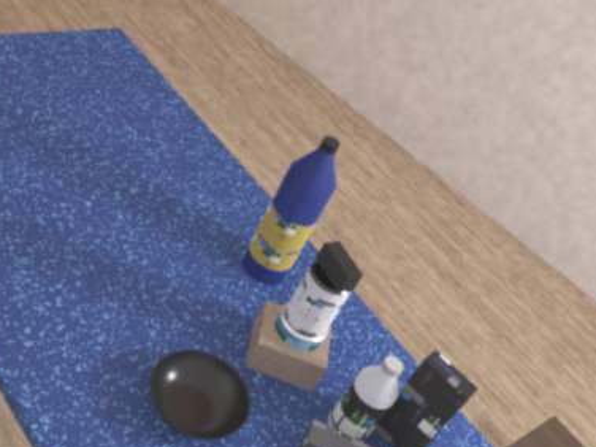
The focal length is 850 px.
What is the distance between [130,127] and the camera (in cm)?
175.5

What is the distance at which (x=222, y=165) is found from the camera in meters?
1.786

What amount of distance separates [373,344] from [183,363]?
0.401 m

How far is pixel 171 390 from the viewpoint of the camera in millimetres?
1300

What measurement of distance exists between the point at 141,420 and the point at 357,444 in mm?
335

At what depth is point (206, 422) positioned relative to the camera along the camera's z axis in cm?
128.5

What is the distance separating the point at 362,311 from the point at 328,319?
0.283 metres

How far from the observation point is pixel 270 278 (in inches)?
61.37

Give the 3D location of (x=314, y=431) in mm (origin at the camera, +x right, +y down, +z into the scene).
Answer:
(25, 319, 1310)

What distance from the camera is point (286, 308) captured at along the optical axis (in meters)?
1.399

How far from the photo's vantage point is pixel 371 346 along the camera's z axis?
1563 mm

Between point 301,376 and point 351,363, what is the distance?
13.7 centimetres

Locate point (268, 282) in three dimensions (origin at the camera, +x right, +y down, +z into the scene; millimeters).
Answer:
(-55, 110, 1567)

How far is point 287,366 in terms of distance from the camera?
1.393 m

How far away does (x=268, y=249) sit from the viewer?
1.520 m

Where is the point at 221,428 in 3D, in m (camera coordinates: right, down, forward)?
(-0.116, 0.309, 1.277)
